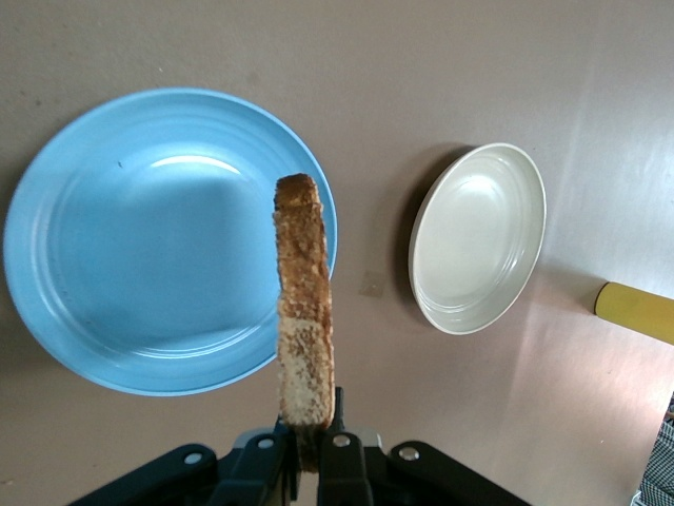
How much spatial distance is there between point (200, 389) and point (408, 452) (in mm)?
213

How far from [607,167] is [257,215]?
51.1 centimetres

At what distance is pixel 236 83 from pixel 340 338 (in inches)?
9.07

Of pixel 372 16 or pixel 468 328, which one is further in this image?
pixel 468 328

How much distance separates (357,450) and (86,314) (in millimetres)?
210

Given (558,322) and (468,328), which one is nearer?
(468,328)

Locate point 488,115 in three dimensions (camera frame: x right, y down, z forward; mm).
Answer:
(148, -142, 406)

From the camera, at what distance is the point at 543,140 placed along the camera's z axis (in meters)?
0.467

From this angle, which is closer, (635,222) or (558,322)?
(558,322)

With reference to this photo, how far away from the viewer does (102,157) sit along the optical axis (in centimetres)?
23.0

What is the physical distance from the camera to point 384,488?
106 millimetres

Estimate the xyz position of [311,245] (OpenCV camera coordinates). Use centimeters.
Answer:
(-0.9, -0.4, 12.7)

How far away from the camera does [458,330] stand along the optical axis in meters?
0.436

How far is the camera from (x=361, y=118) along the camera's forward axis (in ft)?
1.077

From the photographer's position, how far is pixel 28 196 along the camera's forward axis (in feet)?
0.685

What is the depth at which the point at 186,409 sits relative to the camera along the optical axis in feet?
1.023

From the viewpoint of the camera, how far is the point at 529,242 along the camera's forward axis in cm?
47.3

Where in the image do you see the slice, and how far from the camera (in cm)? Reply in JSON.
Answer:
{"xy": [303, 328], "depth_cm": 12.4}
